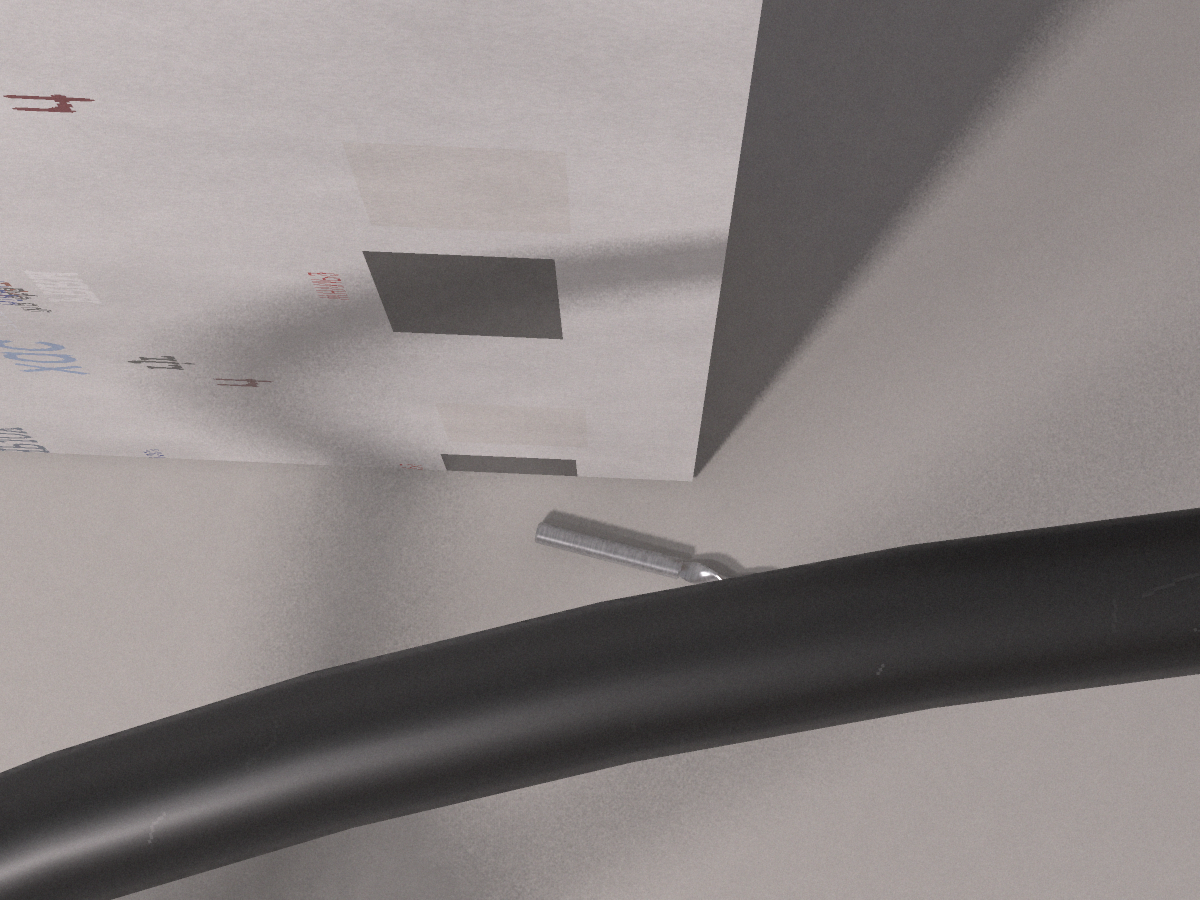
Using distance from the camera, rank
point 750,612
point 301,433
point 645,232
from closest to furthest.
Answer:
1. point 750,612
2. point 645,232
3. point 301,433

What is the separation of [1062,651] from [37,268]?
0.456 feet

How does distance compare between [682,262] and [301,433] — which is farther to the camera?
[301,433]

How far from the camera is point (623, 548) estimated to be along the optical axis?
55.7 centimetres

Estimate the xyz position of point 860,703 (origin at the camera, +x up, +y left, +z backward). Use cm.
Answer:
(-2.1, -2.1, -31.0)

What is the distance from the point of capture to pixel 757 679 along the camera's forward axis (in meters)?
0.308

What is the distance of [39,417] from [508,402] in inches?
2.94

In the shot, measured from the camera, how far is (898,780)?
0.556 metres

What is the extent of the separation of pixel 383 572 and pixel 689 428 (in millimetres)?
75

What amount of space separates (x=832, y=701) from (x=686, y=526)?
25.2 centimetres

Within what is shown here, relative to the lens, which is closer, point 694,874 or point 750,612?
point 750,612

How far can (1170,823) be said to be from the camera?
0.555m

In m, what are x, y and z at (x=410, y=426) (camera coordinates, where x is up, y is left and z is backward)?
(0.003, 0.026, -0.514)

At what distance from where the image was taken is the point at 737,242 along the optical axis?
1.858 feet

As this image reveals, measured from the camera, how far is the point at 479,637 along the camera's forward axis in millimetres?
316

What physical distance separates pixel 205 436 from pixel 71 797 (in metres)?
0.217

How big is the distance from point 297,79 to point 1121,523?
3.00 inches

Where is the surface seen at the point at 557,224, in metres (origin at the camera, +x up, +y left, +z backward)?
(0.021, 0.004, -0.362)

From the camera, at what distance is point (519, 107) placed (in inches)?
12.26

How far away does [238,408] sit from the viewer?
50.3cm

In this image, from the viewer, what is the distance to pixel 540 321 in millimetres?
420

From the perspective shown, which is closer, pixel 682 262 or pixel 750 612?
pixel 750 612

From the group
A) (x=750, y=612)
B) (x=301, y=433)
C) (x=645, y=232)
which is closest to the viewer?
(x=750, y=612)
